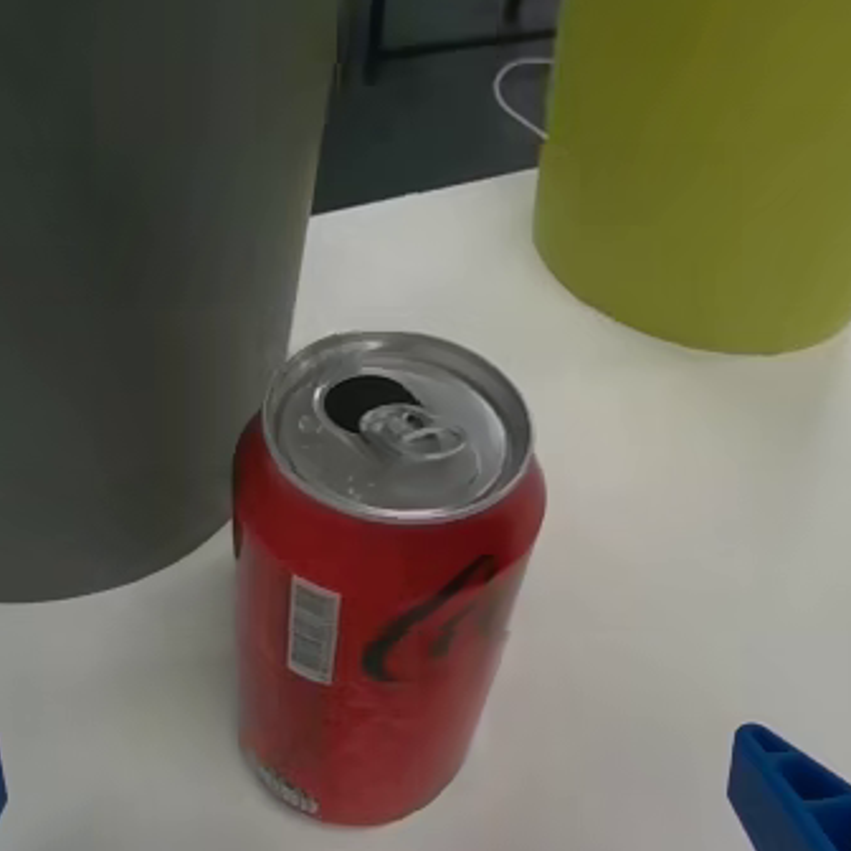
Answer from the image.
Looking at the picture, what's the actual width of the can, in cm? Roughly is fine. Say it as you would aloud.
six centimetres
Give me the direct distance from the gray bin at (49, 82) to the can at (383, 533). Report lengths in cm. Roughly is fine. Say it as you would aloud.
ten centimetres
